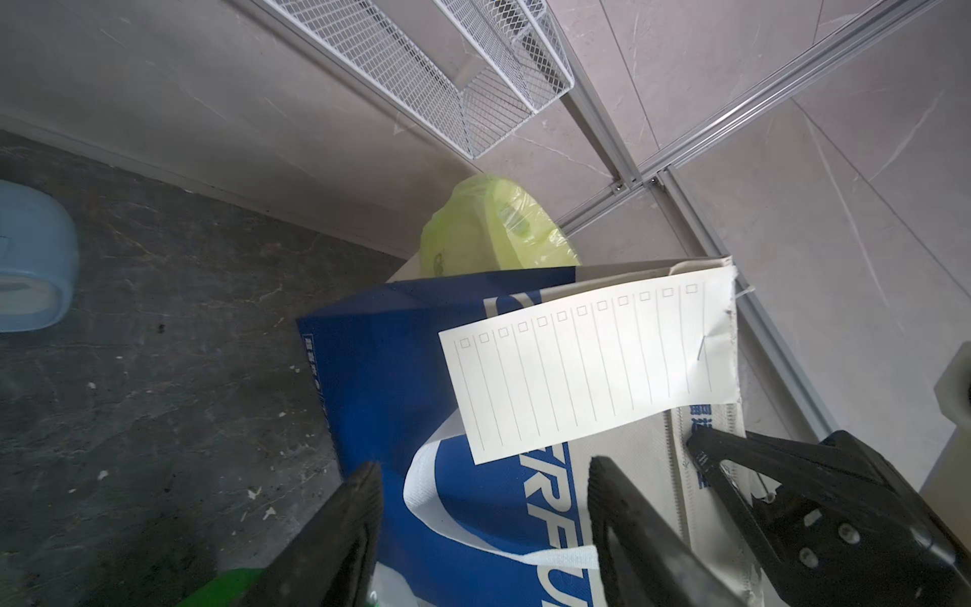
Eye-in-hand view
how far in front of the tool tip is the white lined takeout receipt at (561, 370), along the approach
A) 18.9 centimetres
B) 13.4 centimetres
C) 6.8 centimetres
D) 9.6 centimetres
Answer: C
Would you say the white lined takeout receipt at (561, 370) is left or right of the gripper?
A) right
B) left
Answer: A
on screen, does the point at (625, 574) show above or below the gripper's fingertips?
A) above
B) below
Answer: B
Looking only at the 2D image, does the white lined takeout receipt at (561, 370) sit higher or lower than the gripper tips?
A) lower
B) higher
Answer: B
